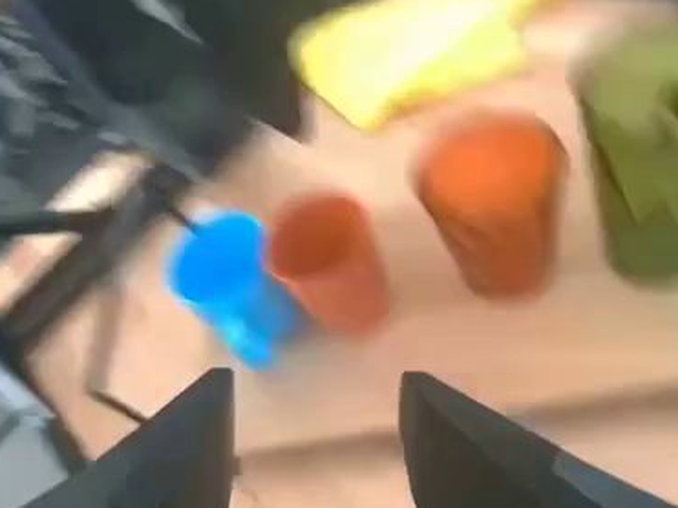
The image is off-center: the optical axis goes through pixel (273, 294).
[request] from the fingertips to the green tumbler, what's the x, y, z offset in cm? axes are x right, y down, z forward.
[reply] (20.8, -12.7, 21.0)
[request] Output the position of the orange cup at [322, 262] minus the position of the fingertips, along camera axes x right, y down, z forward, in cm.
[reply] (3.0, -4.2, 35.5)
